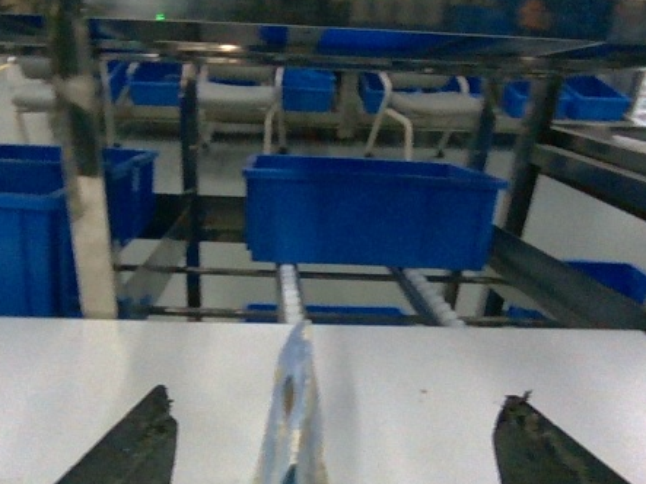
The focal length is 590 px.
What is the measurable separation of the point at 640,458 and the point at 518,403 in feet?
1.603

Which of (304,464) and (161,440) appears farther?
(304,464)

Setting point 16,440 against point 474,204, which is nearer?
point 16,440

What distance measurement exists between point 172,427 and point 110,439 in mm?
49

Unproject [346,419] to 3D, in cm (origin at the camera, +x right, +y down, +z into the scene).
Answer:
(2.1, 15.7, 51.3)

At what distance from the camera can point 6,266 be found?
0.668m

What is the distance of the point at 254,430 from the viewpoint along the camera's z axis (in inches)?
19.44

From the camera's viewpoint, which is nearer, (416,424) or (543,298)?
(416,424)

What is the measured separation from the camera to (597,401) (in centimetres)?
56.9

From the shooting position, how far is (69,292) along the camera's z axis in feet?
2.358

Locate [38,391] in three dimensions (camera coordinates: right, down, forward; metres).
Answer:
(-0.264, 0.139, 0.518)

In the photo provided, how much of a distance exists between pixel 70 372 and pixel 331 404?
9.98 inches

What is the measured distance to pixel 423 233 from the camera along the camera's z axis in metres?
1.078

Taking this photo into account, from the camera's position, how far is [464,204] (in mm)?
1069

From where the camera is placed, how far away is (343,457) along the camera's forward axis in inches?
18.47

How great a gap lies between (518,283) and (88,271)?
0.774 metres

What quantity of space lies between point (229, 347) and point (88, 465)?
1.747ft

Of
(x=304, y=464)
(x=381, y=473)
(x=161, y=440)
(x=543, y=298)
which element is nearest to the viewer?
(x=161, y=440)

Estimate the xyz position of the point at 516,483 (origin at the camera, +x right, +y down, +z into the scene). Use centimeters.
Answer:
(3.1, 3.9, 9.4)

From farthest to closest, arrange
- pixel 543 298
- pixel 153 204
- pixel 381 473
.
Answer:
pixel 153 204 > pixel 543 298 > pixel 381 473

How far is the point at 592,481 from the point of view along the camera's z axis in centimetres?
7.9

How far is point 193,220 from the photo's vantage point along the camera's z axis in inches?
51.55

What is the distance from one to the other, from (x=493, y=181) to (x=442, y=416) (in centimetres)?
62.9
